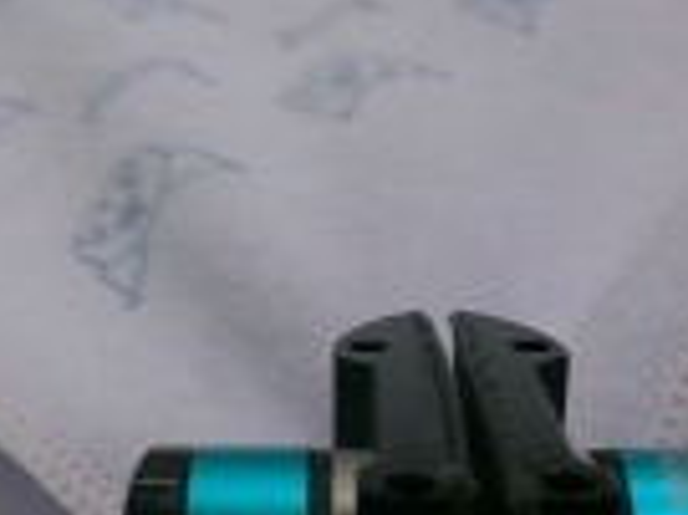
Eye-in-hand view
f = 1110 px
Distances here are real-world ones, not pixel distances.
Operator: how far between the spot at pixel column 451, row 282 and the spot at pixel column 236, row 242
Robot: about 1.6 in
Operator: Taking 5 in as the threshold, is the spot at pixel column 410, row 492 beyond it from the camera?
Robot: nope
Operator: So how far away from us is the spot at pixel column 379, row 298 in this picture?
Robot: about 7.8 in
